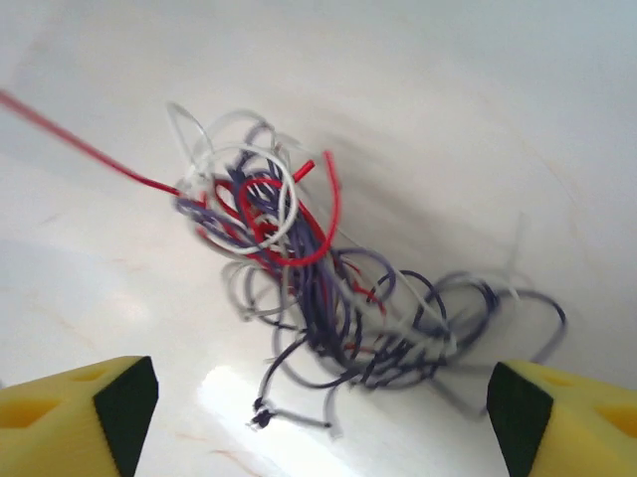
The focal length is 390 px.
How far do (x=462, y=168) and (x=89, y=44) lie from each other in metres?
0.29

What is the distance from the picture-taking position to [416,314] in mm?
169

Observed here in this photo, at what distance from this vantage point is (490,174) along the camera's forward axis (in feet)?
0.57

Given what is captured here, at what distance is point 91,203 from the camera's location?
0.816 ft

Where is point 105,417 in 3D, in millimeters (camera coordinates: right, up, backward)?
(-41, -35, -75)

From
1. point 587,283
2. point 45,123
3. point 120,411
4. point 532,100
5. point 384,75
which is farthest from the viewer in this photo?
point 45,123

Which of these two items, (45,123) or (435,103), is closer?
(435,103)

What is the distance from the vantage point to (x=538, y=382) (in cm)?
7.7

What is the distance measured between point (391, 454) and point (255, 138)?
170 mm

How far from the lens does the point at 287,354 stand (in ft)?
0.60

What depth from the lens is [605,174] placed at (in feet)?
0.52

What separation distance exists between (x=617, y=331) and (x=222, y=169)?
0.646 ft

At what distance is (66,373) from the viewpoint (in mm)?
81

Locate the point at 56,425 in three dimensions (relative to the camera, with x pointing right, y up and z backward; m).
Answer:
(-0.042, -0.030, -0.062)

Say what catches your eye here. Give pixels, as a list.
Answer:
- cables [328,297]

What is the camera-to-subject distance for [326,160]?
20.1 centimetres

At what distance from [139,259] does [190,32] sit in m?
0.15

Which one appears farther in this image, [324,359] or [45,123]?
[45,123]
